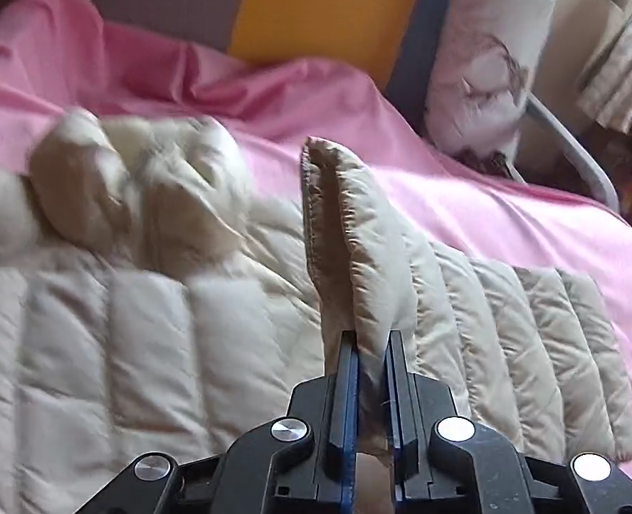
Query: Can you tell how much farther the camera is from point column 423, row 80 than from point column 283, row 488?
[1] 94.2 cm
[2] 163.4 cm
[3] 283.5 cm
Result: 1
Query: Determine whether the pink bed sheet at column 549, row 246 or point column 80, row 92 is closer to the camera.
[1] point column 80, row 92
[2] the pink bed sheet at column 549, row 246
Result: 2
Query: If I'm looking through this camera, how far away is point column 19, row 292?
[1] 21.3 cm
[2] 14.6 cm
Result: 1
